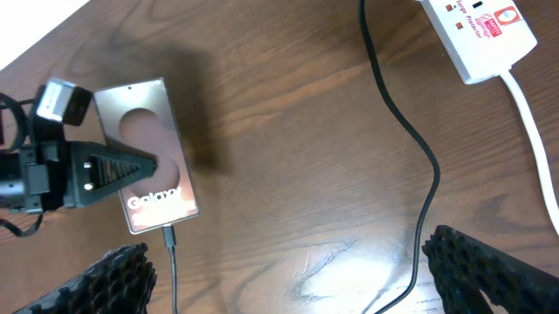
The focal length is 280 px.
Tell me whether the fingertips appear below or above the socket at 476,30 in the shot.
Below.
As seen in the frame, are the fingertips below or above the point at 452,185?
Below.
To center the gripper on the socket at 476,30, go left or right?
Right.
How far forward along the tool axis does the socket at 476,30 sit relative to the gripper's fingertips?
Roughly 23.8 cm.
